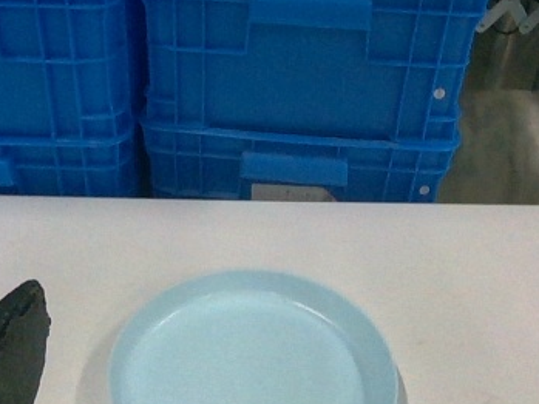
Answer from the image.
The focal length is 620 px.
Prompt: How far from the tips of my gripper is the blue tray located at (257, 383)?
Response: 32.9 centimeters

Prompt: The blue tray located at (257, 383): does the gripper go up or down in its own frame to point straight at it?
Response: down

